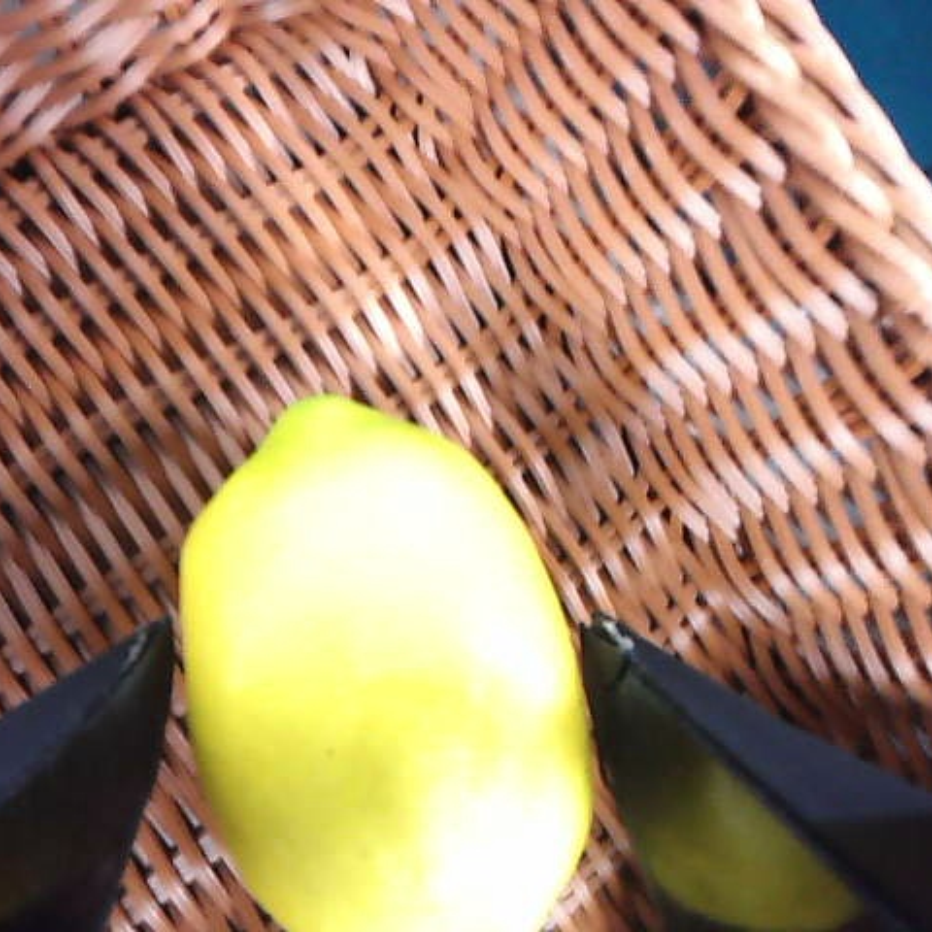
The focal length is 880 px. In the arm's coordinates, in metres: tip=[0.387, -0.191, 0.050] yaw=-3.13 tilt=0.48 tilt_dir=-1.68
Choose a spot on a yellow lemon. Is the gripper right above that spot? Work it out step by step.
Yellow lemon: at (379, 760)
Spot straight below the gripper: (380, 645)
Error right in the picture: about -0.002 m
Error up in the picture: about -0.012 m
Picture right, in the arm's axes = (cos(yaw), sin(yaw)) = (cos(-3.13), sin(-3.13)) = (-1.000, -0.012)
Picture up, in the arm's axes = (-sin(yaw), cos(yaw)) = (0.012, -1.000)
Move = error right * picture right + error up * picture up = -0.002 * (-1.000, -0.012) + (-0.012) * (0.012, -1.000) = (0.002, 0.012) m
New position = tip + move = (0.387, -0.191) + (0.002, 0.012) = (0.389, -0.179) m
Distance to move = sqrt(0.002^2 + 0.012^2) = 0.012 m
Lined up (within 0.02 m)? 0.012 < 0.02, so yes
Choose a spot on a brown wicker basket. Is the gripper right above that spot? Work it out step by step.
Brown wicker basket: at (620, 292)
Spot straight below the gripper: (380, 645)
Error right in the picture: about 0.042 m
Error up in the picture: about 0.058 m
Picture right, in the arm's axes = (cos(yaw), sin(yaw)) = (cos(-3.13), sin(-3.13)) = (-1.000, -0.012)
Picture up, in the arm's axes = (-sin(yaw), cos(yaw)) = (0.012, -1.000)
Move = error right * picture right + error up * picture up = 0.042 * (-1.000, -0.012) + 0.058 * (0.012, -1.000) = (-0.041, -0.059) m
New position = tip + move = (0.387, -0.191) + (-0.041, -0.059) = (0.346, -0.250) m
Distance to move = sqrt((-0.041)^2 + (-0.059)^2) = 0.072 m
Lined up (within 0.02 m)? 0.072 >= 0.02, so no
